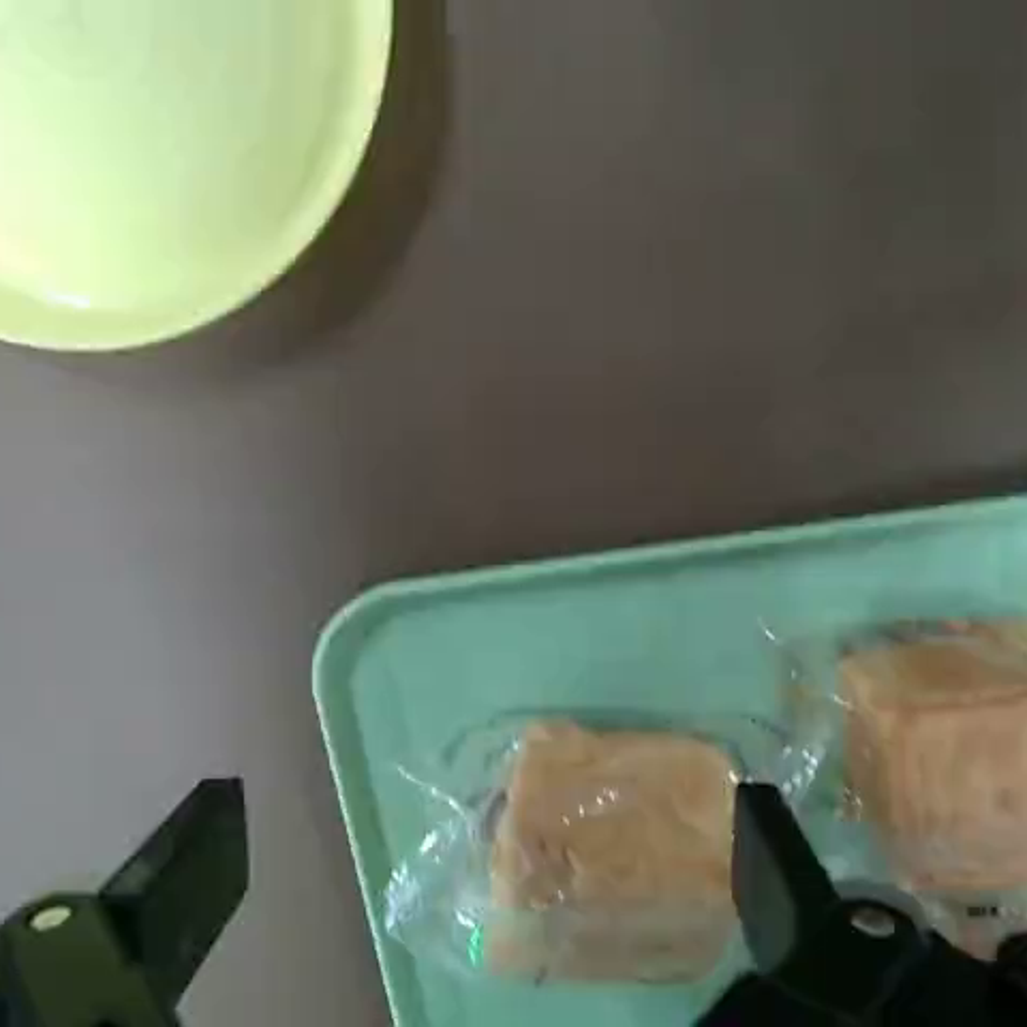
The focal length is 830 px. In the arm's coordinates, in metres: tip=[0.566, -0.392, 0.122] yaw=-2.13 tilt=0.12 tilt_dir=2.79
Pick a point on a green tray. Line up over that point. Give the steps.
Green tray: pixel (651, 630)
Spot straight below the gripper: (510, 589)
Gap right in the picture ≈ 0.047 m
Gap up in the picture ≈ -0.014 m
Picture right, in the arm's axes = (cos(yaw), sin(yaw)) = (cos(-2.13), sin(-2.13)) = (-0.531, -0.848)
Picture up, in the arm's axes = (-sin(yaw), cos(yaw)) = (0.848, -0.531)
Move = gap right × picture right + gap up × picture up = 0.047 × (-0.531, -0.848) + (-0.014) × (0.848, -0.531) = (-0.037, -0.032) m
New position = tip + move = (0.566, -0.392) + (-0.037, -0.032) = (0.529, -0.424) m
Distance to move = √((-0.037)² + (-0.032)²) = 0.049 m
Lined up before moving (within 0.02 m)? 0.049 ≥ 0.02, so no
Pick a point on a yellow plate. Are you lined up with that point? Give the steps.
Yellow plate: pixel (86, 172)
Spot straight below the gripper: (510, 589)
Gap right in the picture ≈ -0.123 m
Gap up in the picture ≈ 0.131 m
Picture right, in the arm's axes = (cos(yaw), sin(yaw)) = (cos(-2.13), sin(-2.13)) = (-0.531, -0.848)
Picture up, in the arm's axes = (-sin(yaw), cos(yaw)) = (0.848, -0.531)
Move = gap right × picture right + gap up × picture up = -0.123 × (-0.531, -0.848) + 0.131 × (0.848, -0.531) = (0.176, 0.035) m
New position = tip + move = (0.566, -0.392) + (0.176, 0.035) = (0.742, -0.357) m
Distance to move = √(0.176² + 0.035²) = 0.179 m
Lined up (within 0.02 m)? 0.179 ≥ 0.02, so no
